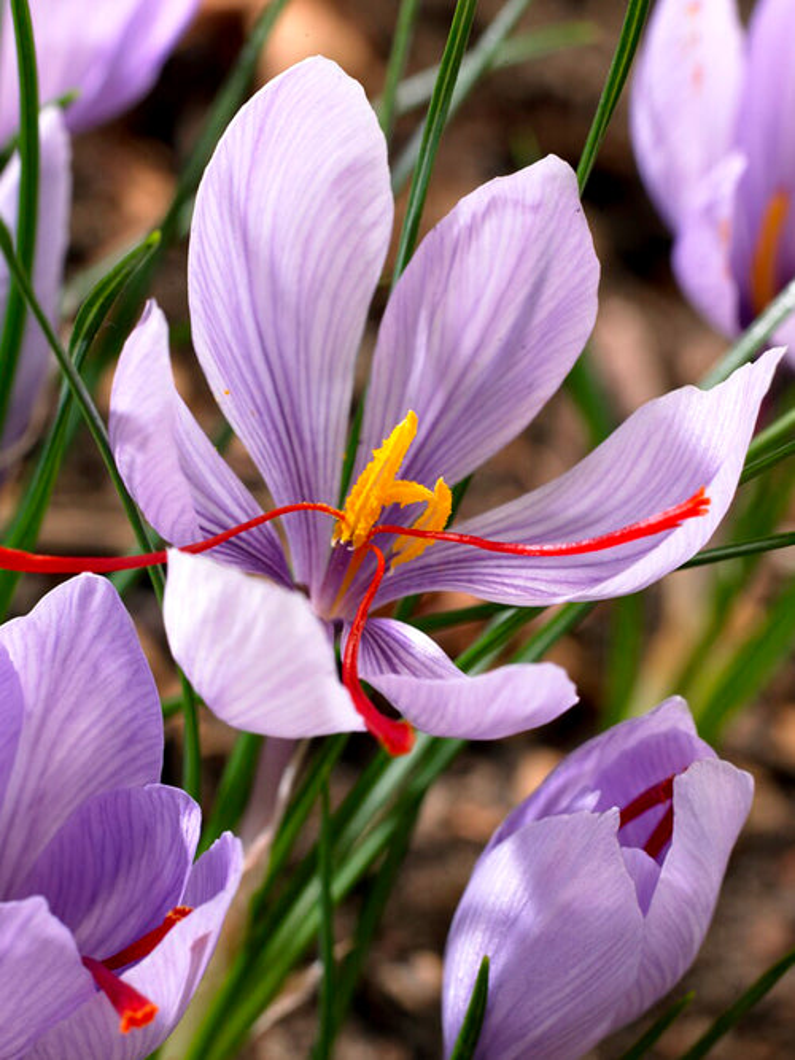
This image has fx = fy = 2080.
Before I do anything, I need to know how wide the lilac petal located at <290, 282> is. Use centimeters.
1.4 cm

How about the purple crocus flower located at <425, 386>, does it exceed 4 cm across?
yes

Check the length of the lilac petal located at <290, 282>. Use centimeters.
3.9 cm

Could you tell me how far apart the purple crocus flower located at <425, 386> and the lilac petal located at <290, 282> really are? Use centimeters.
1.6 cm

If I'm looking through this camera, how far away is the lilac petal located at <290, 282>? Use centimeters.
16.1 cm

